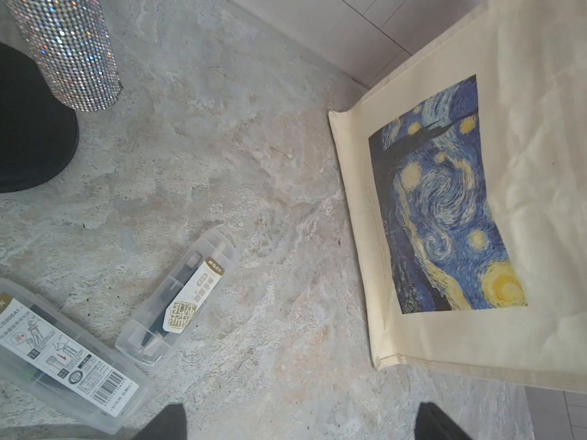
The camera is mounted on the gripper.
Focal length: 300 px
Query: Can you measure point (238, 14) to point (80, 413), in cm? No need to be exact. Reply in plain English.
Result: roughly 44 cm
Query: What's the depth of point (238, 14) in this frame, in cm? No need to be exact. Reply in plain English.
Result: I'd say 42 cm.
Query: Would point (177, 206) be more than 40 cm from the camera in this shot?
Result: no
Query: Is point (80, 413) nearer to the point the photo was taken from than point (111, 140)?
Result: yes
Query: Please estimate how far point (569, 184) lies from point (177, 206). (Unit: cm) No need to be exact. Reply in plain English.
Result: 33 cm or so.
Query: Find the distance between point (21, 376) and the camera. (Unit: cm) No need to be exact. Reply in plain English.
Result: 20 cm, roughly.
